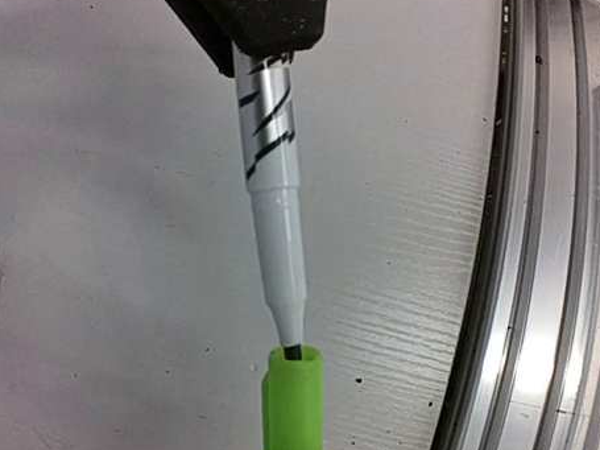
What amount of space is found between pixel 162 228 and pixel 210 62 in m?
0.104

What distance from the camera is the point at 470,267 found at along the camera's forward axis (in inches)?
8.53

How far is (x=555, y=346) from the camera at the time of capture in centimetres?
19.3

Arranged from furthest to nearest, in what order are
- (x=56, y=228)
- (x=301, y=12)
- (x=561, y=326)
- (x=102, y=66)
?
1. (x=102, y=66)
2. (x=56, y=228)
3. (x=561, y=326)
4. (x=301, y=12)

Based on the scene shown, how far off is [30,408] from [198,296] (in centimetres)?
11.4

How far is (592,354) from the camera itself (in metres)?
0.190

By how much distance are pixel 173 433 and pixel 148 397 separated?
0.070ft

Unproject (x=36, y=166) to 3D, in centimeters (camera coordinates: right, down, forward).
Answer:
(-15.7, -3.6, 23.5)

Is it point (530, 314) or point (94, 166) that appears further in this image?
point (94, 166)

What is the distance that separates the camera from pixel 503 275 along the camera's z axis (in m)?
0.205

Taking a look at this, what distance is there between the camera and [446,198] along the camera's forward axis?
0.745ft

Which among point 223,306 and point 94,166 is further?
point 94,166

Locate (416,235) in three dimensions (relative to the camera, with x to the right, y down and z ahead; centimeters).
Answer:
(5.8, 0.5, 22.1)

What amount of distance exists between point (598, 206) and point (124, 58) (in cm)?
29.3

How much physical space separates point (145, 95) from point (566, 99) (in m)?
0.252

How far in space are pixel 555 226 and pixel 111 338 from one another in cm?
23.7

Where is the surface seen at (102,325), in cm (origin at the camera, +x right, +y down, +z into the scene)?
(-10.1, 5.0, 20.9)

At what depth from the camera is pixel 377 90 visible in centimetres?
24.5

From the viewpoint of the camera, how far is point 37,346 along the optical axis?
20.6 cm

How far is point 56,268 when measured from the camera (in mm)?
218

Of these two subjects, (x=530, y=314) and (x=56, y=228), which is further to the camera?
(x=56, y=228)

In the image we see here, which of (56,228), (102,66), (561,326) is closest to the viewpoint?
(561,326)

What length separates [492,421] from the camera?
0.606 ft
